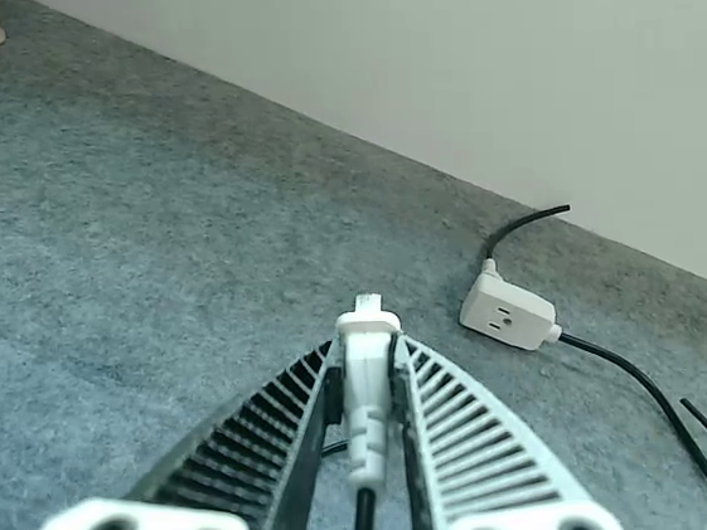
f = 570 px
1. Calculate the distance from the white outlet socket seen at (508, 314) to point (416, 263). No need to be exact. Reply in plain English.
I'd say 83 millimetres.
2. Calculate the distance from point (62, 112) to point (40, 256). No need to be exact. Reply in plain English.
I'd say 151 millimetres.
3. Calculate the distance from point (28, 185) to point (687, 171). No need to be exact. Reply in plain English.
I'd say 445 millimetres.
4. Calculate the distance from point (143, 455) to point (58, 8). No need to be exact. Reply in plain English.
I'd say 429 millimetres.
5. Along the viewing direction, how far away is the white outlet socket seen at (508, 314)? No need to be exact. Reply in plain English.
Around 312 millimetres.
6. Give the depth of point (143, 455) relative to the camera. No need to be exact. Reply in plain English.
I'd estimate 226 millimetres.
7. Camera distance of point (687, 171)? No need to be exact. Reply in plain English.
Looks like 423 millimetres.
